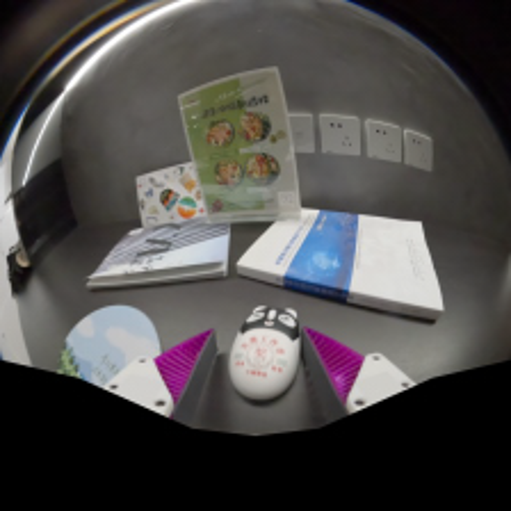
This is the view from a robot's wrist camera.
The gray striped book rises 2.5 cm from the tabletop.
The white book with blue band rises 3.2 cm from the tabletop.
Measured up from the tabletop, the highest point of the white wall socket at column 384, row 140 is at 22.5 cm.
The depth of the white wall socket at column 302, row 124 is 34.4 cm.
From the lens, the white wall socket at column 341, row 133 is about 33.3 cm away.
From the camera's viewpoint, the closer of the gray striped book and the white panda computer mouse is the white panda computer mouse.
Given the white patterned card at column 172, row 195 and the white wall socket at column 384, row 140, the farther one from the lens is the white patterned card.
